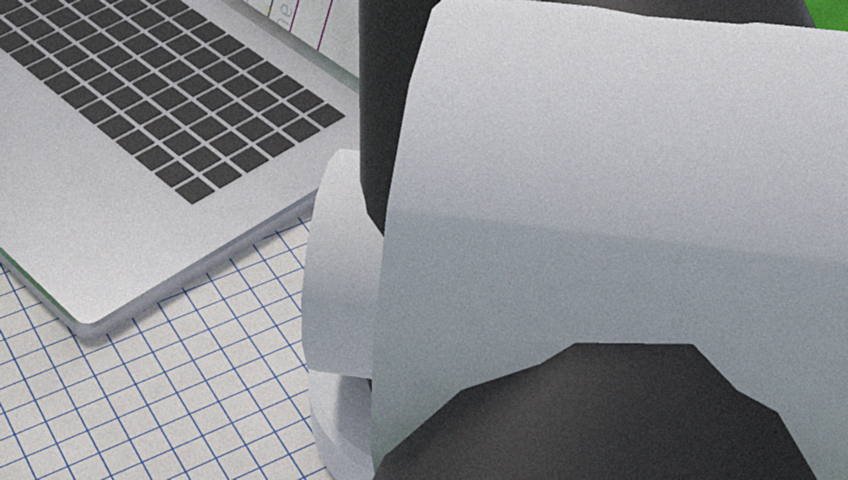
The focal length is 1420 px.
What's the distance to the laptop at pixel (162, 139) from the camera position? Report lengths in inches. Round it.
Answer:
32 inches
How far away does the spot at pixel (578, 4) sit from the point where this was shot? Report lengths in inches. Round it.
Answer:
11 inches
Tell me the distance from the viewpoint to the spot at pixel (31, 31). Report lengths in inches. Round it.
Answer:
35 inches
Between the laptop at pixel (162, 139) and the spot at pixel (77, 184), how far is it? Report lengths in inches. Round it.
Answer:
2 inches
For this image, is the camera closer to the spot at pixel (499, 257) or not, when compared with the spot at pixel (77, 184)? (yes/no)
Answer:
yes
